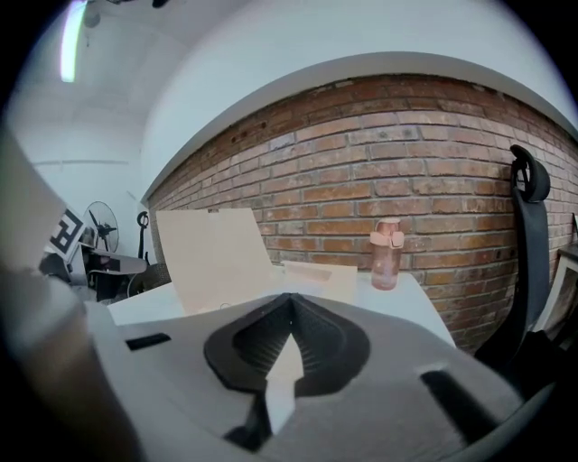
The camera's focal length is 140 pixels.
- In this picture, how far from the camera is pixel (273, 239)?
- 55.8 centimeters
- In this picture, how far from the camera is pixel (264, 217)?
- 56.5 centimeters
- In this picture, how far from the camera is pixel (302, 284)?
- 39.4 centimeters
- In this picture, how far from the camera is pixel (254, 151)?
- 55.0 centimeters
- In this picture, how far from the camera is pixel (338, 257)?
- 45.0 centimeters
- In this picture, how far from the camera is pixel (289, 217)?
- 51.4 centimeters
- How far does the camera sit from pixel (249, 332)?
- 6.0 centimeters
